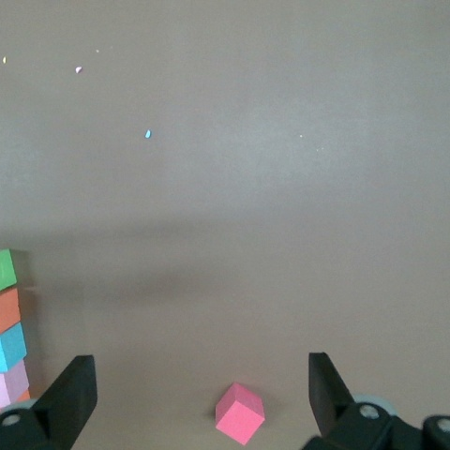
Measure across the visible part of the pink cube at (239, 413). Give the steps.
Real span ≈ 7.8 cm
Edges: (219, 400), (258, 426)
Span in pixels = sqrt((258 - 219)^2 + (426 - 400)^2) = 47 px
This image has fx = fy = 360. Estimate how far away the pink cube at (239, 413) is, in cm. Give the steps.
Depth = focal length * real span / span in pixels = 360 * 7.8 / 47 = 59.7 cm
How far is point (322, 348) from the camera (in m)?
0.642
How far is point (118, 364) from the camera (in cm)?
64.0
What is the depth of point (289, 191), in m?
0.604
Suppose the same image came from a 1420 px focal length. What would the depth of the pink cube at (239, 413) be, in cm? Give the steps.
Depth = focal length * real span / span in pixels = 1420 * 7.8 / 47 = 235.7 cm
